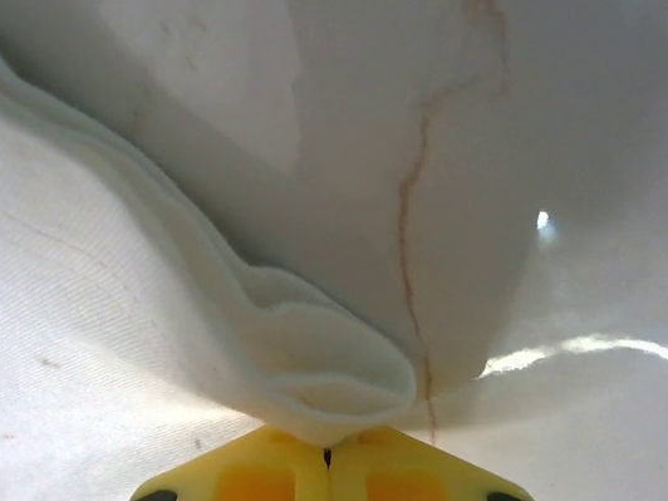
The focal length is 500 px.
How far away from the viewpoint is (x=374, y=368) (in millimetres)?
72

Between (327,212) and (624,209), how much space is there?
33mm

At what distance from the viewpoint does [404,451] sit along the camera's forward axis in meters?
0.074

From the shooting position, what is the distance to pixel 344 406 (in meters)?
0.073

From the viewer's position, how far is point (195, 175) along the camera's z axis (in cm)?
6.1

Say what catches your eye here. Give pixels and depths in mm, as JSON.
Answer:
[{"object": "glossy bench", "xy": [602, 435], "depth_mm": 78}, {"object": "white fabric", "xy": [50, 299], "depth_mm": 73}]

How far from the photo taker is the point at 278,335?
6.8 centimetres

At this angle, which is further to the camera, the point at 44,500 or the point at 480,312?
the point at 44,500

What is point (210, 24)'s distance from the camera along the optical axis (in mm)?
49

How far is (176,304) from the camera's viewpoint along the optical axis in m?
0.065

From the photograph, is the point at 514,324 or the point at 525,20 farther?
the point at 514,324

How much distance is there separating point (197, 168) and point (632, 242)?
0.167 ft

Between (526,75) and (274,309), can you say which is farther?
(274,309)

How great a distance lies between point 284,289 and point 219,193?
0.051 feet

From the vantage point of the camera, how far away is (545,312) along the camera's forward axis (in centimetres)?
6.4

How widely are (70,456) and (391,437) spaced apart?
7.1 centimetres

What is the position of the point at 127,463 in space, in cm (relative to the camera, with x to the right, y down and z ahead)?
(-4.2, 4.4, 9.9)

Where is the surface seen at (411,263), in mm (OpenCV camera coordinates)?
(10, 2, 63)
